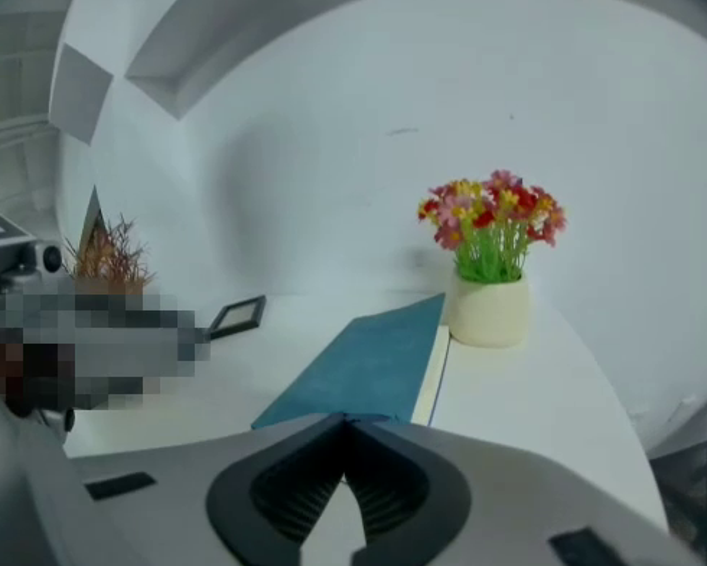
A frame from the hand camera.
From where this photo was taken, how far away is point x=372, y=169, in inches? Answer: 13.7 in, roughly.
Out of point x=261, y=380 and point x=300, y=292, which one is the farther away? Answer: I think point x=300, y=292.
Find the depth of point x=169, y=201. Measure in inches. Answer: Its depth is about 17.8 in.
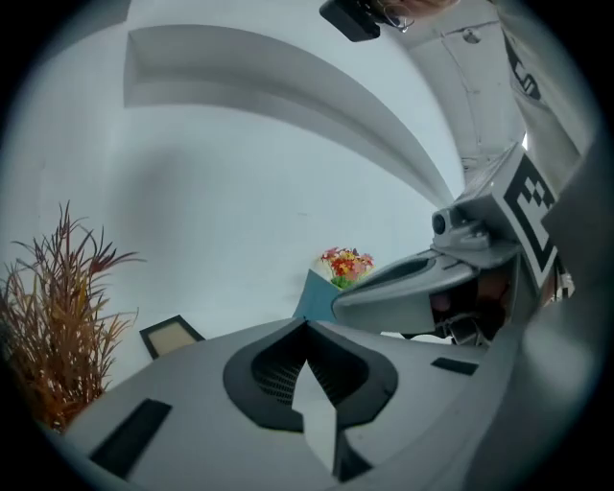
From where this photo was taken, how far away is the flowers located at x=346, y=265, in inches? Answer: 13.8 in, roughly.
Out of point x=370, y=178 and point x=215, y=155, which one is the farther away? Answer: I think point x=370, y=178.
Find the depth of point x=345, y=340. Measure in inches. Answer: Its depth is about 2.8 in.
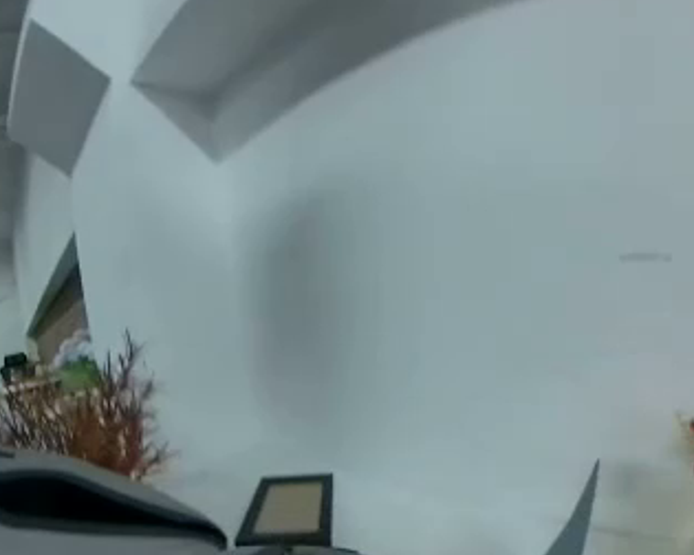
From where this photo was taken, how far away is point x=547, y=137, in inches? Answer: 12.0 in, roughly.
Out of point x=212, y=465 and point x=210, y=153, which one is the farther away? Answer: I think point x=210, y=153.
Find the depth of point x=384, y=432. Measure in inches. Answer: Its depth is about 15.7 in.
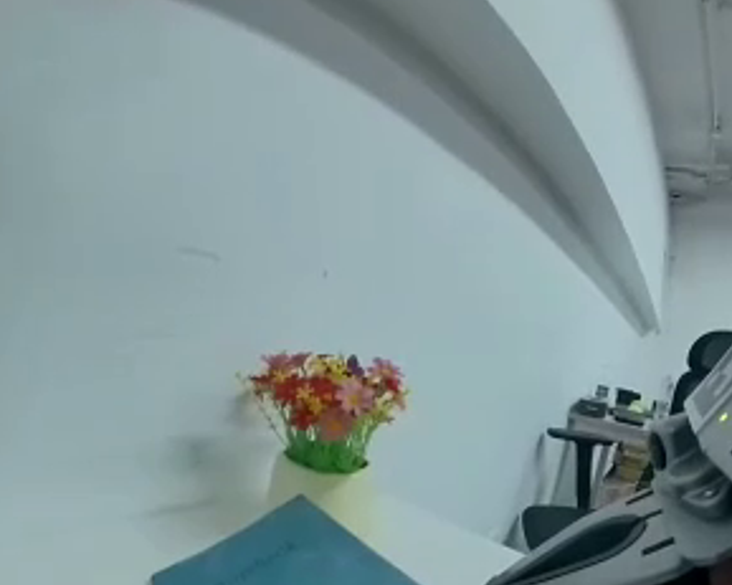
From where this photo was taken, how far away is point x=203, y=449, in inches? Answer: 14.3 in, roughly.
Out of the notebook located at x=284, y=576 and point x=383, y=530, which one is the farther away? Answer: I think point x=383, y=530.
Find the depth of point x=601, y=297. Measure in inches. Answer: Its depth is about 64.5 in.
